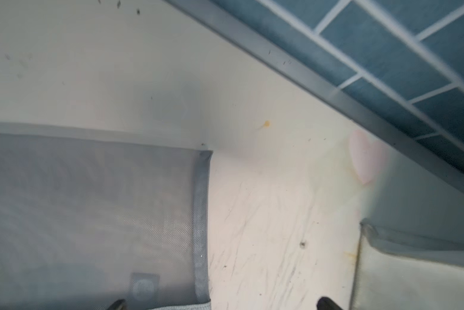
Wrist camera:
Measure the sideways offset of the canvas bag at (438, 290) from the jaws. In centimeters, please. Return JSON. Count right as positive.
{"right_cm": 16.3}
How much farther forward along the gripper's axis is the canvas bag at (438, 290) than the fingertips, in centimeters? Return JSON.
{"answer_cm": 3.8}
